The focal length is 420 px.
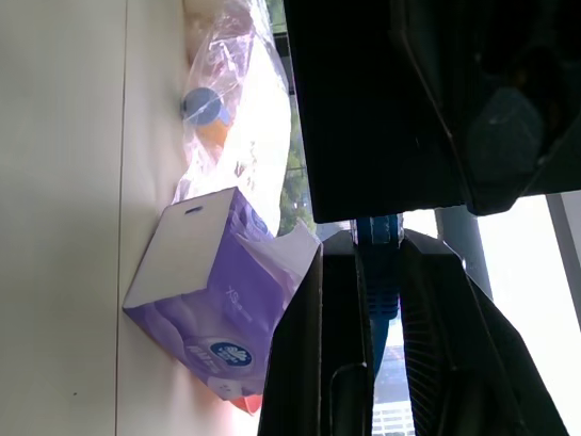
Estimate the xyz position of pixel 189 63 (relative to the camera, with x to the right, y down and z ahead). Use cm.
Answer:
(-11.3, -17.3, 47.2)

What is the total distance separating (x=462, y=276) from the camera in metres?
0.07

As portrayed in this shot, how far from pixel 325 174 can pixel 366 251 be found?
0.065ft

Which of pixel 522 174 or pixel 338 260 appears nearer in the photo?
pixel 522 174

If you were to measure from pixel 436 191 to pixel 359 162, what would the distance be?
0.02 m

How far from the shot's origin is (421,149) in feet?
0.26

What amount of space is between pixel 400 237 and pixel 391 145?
2.1cm

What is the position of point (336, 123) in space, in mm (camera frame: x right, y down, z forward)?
(9, -18, 79)

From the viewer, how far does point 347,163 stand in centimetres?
8.0

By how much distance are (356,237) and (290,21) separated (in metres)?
0.04

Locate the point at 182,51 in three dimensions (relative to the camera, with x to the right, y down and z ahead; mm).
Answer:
(-116, -180, 455)

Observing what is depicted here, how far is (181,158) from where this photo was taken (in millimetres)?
419

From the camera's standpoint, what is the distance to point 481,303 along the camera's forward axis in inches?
2.76

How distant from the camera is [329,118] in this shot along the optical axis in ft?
0.26

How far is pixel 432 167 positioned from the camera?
7.8cm

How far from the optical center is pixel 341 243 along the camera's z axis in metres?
0.09

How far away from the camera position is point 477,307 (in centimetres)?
6.7

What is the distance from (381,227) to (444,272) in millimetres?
17

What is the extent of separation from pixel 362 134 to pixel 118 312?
227mm
